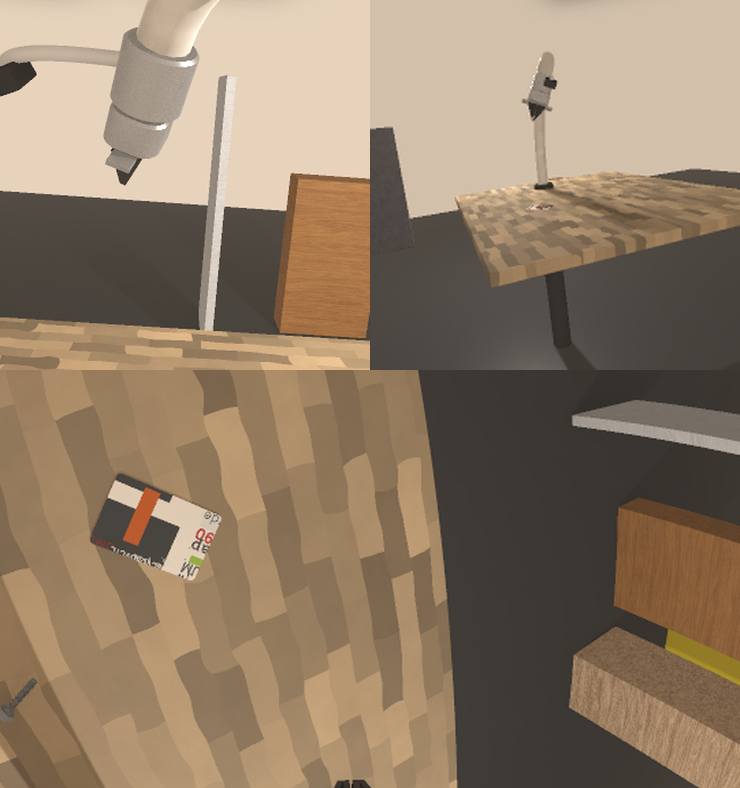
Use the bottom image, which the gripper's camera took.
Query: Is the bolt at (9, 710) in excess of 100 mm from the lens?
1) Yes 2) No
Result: 1
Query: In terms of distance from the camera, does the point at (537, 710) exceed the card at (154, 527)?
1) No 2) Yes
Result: 2
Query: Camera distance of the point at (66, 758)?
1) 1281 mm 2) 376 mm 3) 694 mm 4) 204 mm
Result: 2
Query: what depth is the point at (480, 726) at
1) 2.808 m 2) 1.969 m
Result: 2
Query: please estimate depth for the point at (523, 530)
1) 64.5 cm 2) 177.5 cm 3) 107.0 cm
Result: 2
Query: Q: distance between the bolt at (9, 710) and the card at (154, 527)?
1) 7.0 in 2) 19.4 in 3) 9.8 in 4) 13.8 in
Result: 1
